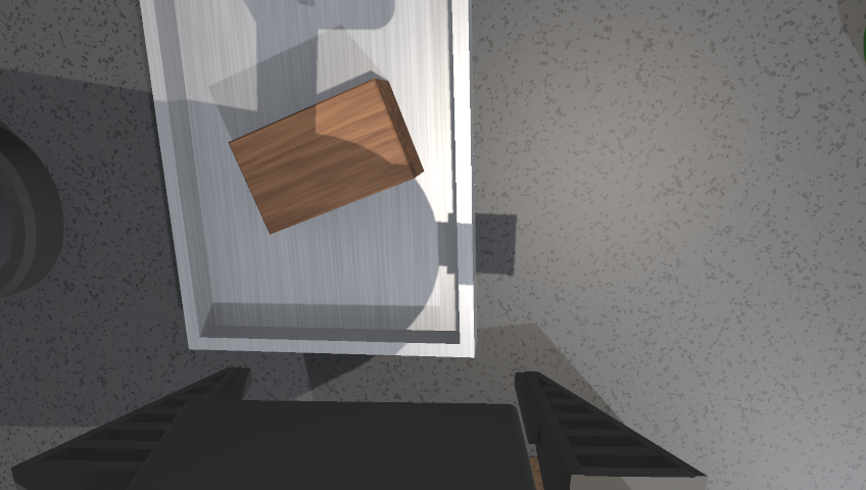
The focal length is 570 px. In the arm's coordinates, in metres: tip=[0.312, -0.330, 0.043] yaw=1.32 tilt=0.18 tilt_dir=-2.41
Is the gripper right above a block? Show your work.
Block: at (327, 155)
Where the gripper would land: (446, 248)
Gap right in the image ≈ -0.045 m
Gap up in the image ≈ 0.042 m
Image right, in the arm's axes = (cos(yaw), sin(yaw)) = (cos(1.32), sin(1.32)) = (0.248, 0.969)
Image up, in the arm's axes = (-sin(yaw), cos(yaw)) = (-0.969, 0.248)
Move = gap right × image right + gap up × image up = -0.045 × (0.248, 0.969) + 0.042 × (-0.969, 0.248) = (-0.052, -0.033) m
Goal = tip + move = (0.312, -0.330) + (-0.052, -0.033) = (0.260, -0.363) m
Distance to move = √((-0.052)² + (-0.033)²) = 0.062 m
Lined up (within 0.02 m)? 0.062 ≥ 0.02, so no
